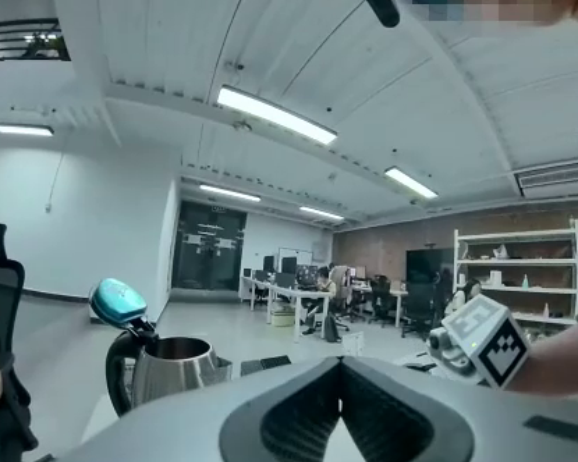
Is the point at 387,216 more remote from the camera than the point at 404,291?
1: Yes
2: No
1
Work out how far the point at 428,295 is from the camera's viewpoint.
1: 319 centimetres
2: 110 centimetres
3: 224 centimetres
4: 157 centimetres
1
what is distance of the point at 355,137 to the camera
1: 455 centimetres
2: 260 centimetres
3: 148 centimetres
2
Where along the depth axis is the point at 375,127, counting from the camera?
1: 387 centimetres
2: 643 centimetres
3: 232 centimetres
3
Need depth of the point at 534,270 from the camera.
1: 101 centimetres
2: 193 centimetres
3: 53 centimetres
2
Say the depth of the point at 387,73.
1: 35 centimetres
2: 74 centimetres
3: 156 centimetres
4: 17 centimetres
3
Compute the norm of the vector from the point at 404,291 to the point at 355,137.
1: 1559 centimetres
2: 323 centimetres
3: 710 centimetres
4: 147 centimetres
2
